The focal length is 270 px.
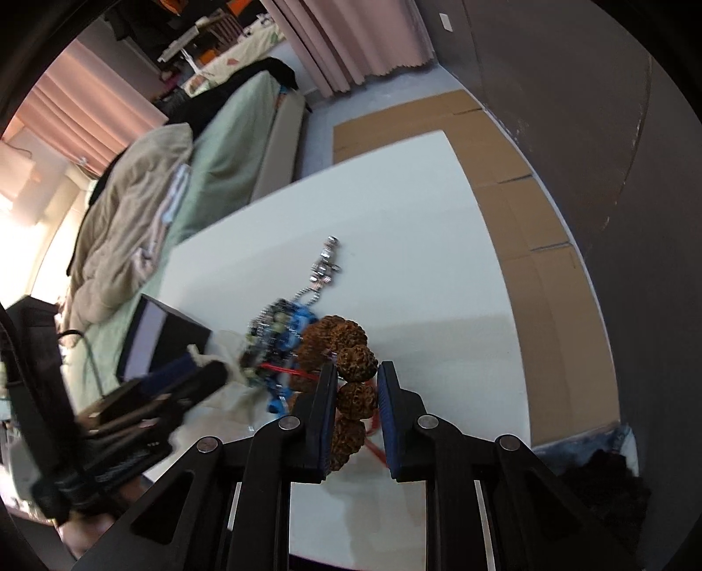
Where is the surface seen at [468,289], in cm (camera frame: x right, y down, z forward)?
(7.2, -0.8, 16.1)

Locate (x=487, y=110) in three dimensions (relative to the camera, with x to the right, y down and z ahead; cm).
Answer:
(53.6, -77.3, 79.0)

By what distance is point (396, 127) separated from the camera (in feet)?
3.107

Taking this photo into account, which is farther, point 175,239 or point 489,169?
point 489,169

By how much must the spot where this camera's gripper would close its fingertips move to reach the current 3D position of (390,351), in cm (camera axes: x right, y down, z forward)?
(2.2, -0.5, 4.1)

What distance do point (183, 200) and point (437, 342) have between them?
1.946 ft

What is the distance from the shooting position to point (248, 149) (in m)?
0.667

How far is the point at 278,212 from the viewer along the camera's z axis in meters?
0.281

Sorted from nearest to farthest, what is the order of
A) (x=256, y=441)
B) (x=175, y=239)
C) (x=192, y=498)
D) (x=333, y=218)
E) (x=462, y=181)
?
(x=192, y=498), (x=256, y=441), (x=462, y=181), (x=333, y=218), (x=175, y=239)

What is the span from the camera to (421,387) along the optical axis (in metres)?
0.153

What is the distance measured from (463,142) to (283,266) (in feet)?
2.868

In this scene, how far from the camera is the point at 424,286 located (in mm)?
176

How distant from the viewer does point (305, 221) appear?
25.4cm

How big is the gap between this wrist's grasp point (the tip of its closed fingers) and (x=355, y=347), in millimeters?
19

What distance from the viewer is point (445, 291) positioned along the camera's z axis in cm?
16.8

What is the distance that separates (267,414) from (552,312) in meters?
0.598

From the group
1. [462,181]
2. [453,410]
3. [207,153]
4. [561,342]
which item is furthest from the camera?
[207,153]

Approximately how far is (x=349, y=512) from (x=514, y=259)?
25.06 inches

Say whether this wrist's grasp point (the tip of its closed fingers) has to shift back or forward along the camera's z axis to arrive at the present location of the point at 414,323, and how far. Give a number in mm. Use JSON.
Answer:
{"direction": "forward", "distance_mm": 41}

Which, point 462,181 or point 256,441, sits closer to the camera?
point 256,441

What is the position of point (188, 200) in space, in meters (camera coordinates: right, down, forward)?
(-0.356, -0.218, 0.474)

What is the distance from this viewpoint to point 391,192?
0.221 m

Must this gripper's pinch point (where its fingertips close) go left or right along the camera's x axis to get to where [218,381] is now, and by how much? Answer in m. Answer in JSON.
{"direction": "left", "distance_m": 0.088}

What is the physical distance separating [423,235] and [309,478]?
0.173 metres

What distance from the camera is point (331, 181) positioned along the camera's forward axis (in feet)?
0.858

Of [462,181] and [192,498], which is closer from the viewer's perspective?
[192,498]

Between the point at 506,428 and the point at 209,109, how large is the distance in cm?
124.0
